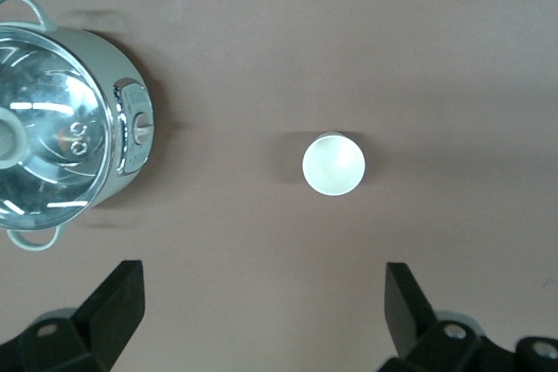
### left/right distance from the fingertips to the cup
(Unit: millimetres)
right by 62 mm

### What distance along the pointing axis separates the jaws from the cup in millimetres?
345 mm

